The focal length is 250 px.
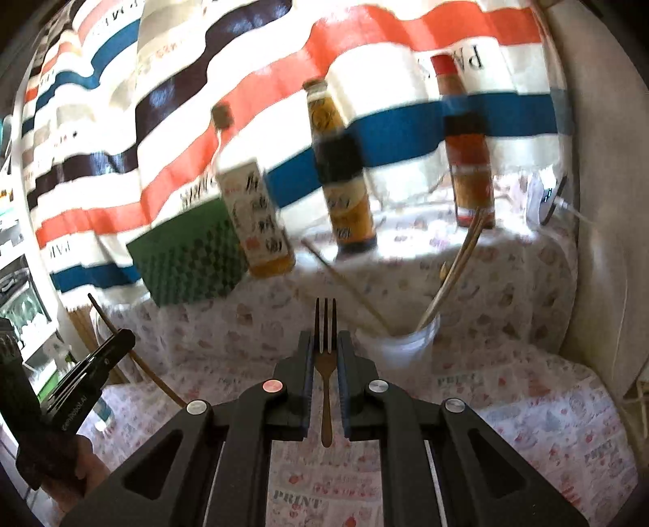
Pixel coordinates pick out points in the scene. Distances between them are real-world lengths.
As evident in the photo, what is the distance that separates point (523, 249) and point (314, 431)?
0.354 meters

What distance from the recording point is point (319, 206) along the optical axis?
355 mm

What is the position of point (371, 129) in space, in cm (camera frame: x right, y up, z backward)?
(5.1, 15.6, -23.4)

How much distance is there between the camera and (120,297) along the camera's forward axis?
415 mm

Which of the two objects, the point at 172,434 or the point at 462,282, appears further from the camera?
the point at 462,282

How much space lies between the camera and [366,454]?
21.5 cm

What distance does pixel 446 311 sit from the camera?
315 mm

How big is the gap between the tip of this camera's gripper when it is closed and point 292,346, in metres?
0.268

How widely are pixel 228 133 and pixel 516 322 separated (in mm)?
497

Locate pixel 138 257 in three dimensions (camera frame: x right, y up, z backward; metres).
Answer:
(-0.304, 0.027, -0.323)

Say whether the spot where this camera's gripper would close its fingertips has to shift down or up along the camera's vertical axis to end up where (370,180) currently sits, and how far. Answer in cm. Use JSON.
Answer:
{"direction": "up", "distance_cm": 14.8}

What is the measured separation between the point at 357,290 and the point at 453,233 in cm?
15.6

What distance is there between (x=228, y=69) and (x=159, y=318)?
45.8cm

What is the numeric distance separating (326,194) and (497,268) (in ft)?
0.824

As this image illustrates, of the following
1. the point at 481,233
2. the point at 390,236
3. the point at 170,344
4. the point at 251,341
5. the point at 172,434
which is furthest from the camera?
the point at 170,344

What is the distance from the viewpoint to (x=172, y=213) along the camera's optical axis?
41.1cm

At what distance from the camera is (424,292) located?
30.1 cm

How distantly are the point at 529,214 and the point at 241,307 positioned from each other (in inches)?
17.45

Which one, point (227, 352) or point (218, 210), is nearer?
point (218, 210)

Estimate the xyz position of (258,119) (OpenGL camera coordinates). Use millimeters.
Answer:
(-90, 210, -285)

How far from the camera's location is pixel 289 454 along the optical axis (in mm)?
234

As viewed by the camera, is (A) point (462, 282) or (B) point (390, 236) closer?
(A) point (462, 282)

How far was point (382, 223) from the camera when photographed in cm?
38.3

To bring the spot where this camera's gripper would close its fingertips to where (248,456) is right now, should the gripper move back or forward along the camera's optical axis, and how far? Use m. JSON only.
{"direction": "back", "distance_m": 0.083}

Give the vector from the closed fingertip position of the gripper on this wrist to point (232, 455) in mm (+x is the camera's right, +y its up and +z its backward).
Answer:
(-23, -8, 84)

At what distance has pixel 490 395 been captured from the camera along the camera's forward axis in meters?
0.226

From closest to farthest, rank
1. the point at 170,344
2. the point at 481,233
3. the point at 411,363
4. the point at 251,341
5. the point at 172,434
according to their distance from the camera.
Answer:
the point at 172,434
the point at 411,363
the point at 481,233
the point at 251,341
the point at 170,344
